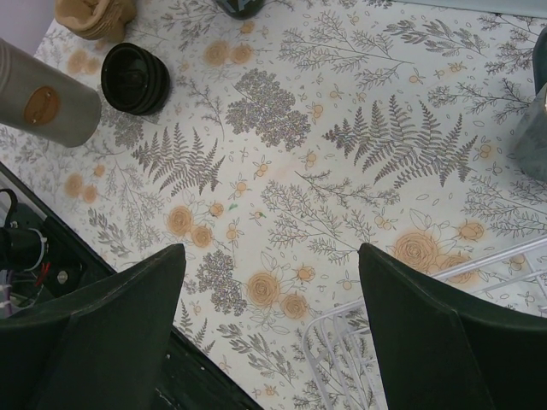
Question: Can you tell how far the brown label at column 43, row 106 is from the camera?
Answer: 17.7 in

